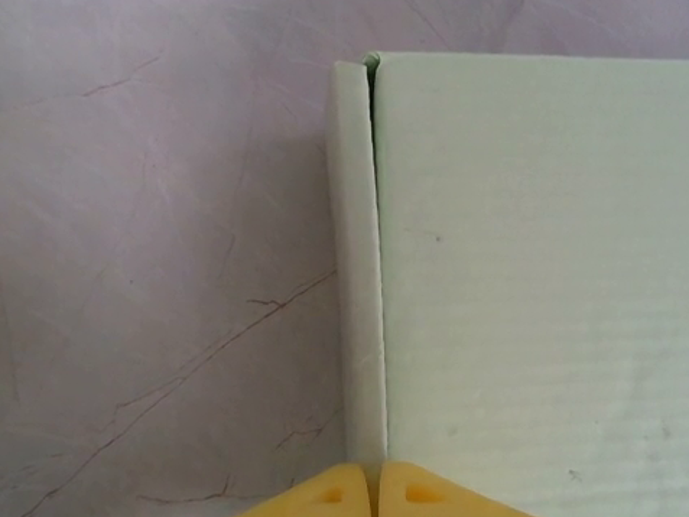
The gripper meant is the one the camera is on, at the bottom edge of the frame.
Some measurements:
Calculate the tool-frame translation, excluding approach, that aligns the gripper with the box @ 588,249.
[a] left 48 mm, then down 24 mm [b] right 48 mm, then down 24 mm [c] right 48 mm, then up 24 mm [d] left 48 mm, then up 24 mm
c
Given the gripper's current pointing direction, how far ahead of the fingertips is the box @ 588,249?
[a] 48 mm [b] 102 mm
a
